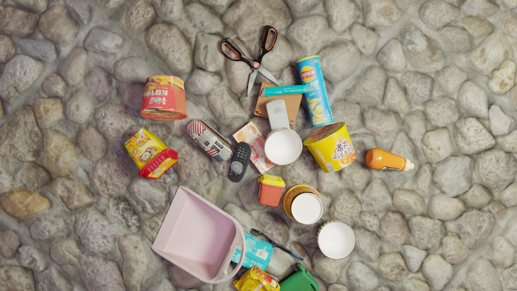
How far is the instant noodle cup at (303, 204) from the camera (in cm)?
110.7
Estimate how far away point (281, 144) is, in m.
1.07
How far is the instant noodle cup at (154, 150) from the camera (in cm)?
110.0
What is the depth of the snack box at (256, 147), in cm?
114.5
